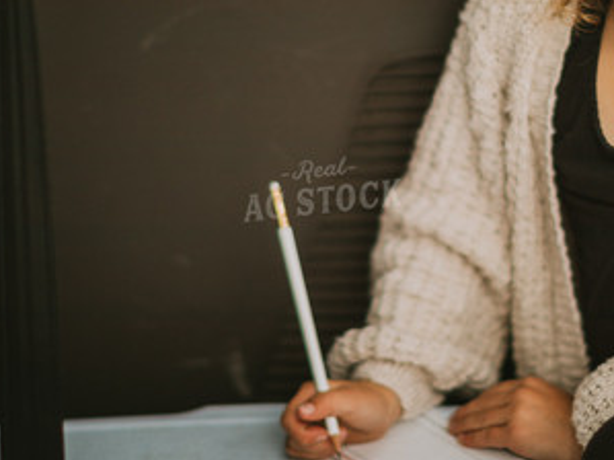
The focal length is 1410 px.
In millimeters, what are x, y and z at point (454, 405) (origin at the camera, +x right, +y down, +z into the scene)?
(138, 164, 1319)

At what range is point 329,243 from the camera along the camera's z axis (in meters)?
1.31

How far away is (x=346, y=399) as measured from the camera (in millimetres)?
1200

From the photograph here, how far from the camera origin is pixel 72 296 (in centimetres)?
130

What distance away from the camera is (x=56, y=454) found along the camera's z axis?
992 millimetres

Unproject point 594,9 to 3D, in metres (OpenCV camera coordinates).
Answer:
(0.25, -0.19, 1.20)

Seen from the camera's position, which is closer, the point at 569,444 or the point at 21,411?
the point at 21,411

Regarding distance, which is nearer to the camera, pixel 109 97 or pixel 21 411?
pixel 21 411

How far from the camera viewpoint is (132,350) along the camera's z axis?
1329 mm

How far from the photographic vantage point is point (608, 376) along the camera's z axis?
115cm

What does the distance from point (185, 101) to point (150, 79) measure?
4 centimetres

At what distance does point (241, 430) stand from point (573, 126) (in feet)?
1.31

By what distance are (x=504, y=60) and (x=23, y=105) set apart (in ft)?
1.42

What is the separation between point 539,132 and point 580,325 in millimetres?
178

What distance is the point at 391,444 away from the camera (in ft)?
4.01

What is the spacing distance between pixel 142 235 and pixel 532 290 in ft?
1.16

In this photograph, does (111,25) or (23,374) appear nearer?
(23,374)

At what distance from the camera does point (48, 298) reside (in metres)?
1.03

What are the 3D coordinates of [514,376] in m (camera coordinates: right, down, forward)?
(0.20, 0.14, 1.36)

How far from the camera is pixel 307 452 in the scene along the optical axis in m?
1.21

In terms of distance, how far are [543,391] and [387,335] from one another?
0.15 metres
